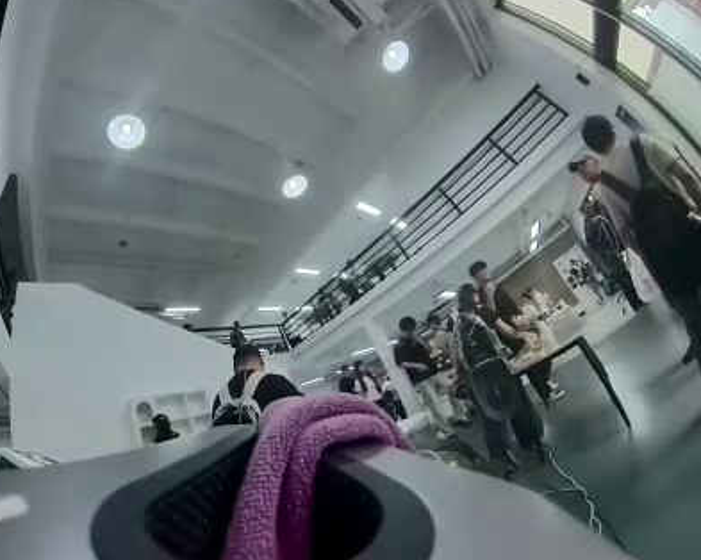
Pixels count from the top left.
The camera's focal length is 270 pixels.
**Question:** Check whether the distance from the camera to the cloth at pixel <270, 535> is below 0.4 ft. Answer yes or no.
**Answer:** Yes.

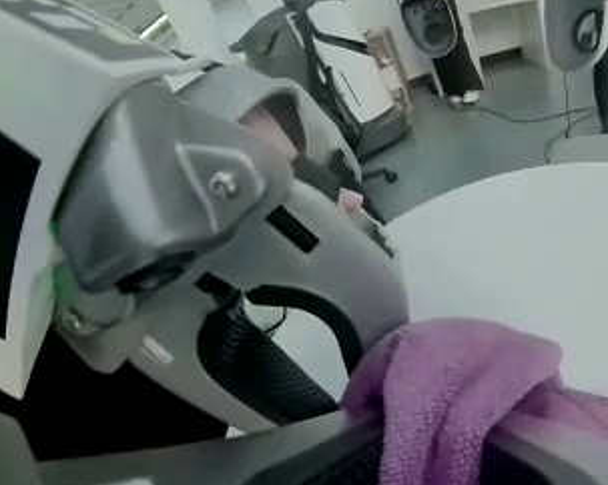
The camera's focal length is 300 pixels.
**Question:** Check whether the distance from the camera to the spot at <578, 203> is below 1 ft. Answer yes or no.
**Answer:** Yes.

